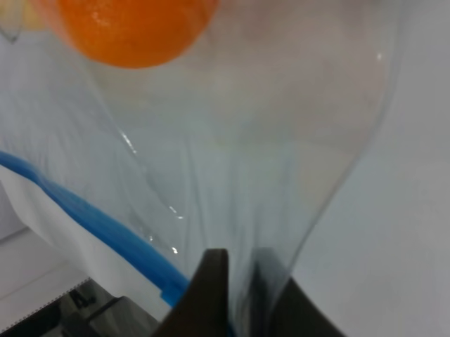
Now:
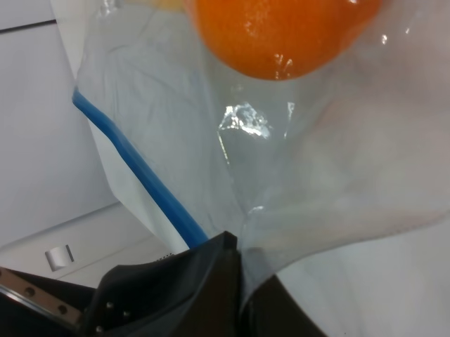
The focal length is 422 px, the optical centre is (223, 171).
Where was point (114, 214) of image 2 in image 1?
[28, 240]
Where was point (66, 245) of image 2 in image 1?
out of view
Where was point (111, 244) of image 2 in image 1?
[27, 273]
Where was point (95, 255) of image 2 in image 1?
[10, 286]
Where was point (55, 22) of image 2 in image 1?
out of view
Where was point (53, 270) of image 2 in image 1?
out of view
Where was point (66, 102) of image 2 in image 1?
out of view
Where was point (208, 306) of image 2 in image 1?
on the gripper
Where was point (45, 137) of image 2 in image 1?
out of view
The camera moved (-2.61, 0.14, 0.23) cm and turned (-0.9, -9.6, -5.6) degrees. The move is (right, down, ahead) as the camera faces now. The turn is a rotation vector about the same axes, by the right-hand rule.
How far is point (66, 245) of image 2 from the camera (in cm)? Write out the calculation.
Same point in image 1: out of view, so can't triangulate
Depth by eye ≈ 111.5 cm
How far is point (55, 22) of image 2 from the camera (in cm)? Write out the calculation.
Same point in image 1: out of view, so can't triangulate
Depth by eye ≈ 66.0 cm
